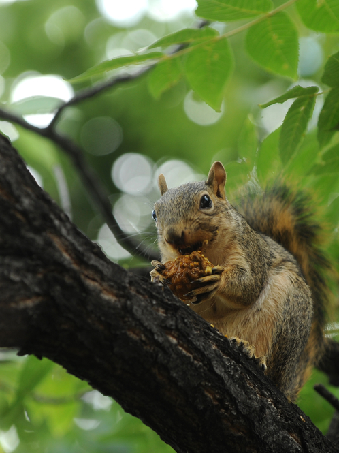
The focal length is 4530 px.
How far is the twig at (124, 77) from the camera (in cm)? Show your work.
Opposite edges: (39, 127), (209, 20)
Actual size: about 18.6 cm
Size in pixels = sqrt((209 - 39)^2 + (127 - 20)^2) = 201 px
Depth = focal length * actual size / size in pixels = 4530 * 18.6 / 201 = 419.2 cm
